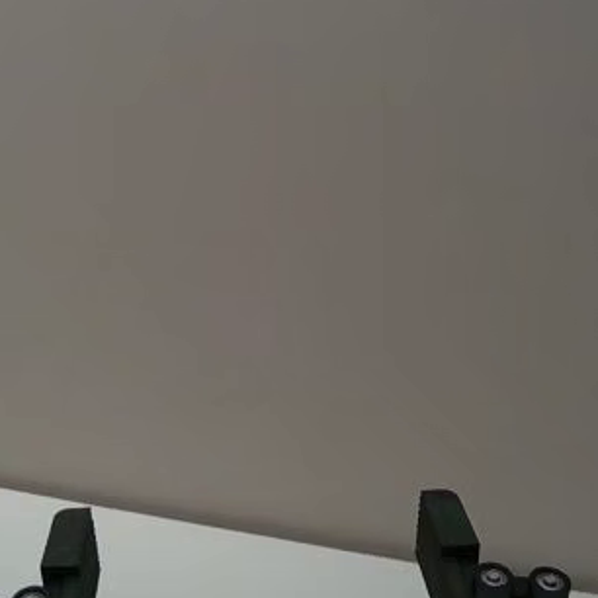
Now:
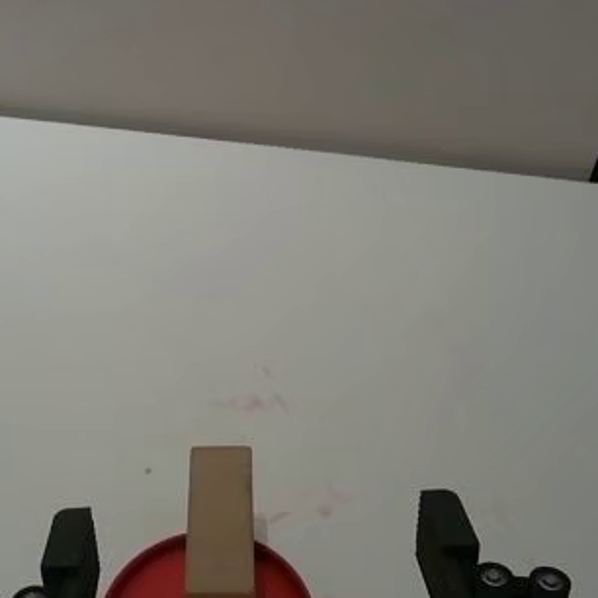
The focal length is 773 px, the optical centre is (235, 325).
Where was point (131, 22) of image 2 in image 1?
[295, 446]
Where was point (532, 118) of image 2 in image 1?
out of view
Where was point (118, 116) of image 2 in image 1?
[267, 522]
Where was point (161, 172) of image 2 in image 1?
[318, 592]
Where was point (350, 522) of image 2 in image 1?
out of view
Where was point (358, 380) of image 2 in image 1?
out of view
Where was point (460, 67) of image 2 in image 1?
out of view
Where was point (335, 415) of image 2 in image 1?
out of view
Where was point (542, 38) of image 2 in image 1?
out of view
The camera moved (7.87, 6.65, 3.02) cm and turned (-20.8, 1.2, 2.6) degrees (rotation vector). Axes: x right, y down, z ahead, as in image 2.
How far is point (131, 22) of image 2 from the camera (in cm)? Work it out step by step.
Same point in image 1: (295, 446)
Lens distortion: small
Without the rotation = (295, 446) rotated by (20.8, -1.2, -2.6) degrees = (278, 160)
Disparity in x = 278 - 131 = 147 px
Pixels from centre = 278 - 235 = 43 px
Depth = (focal length × move right - pixels from centre × move ahead) / disparity = (773 × 7.87 - 43 × 3.02) / 147 = (6083.51 - 129.86) / 147 = 5953.65 / 147 = 40.5 cm
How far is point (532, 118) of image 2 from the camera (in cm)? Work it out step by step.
Same point in image 1: out of view, so can't triangulate
Depth ≈ 39.3 cm
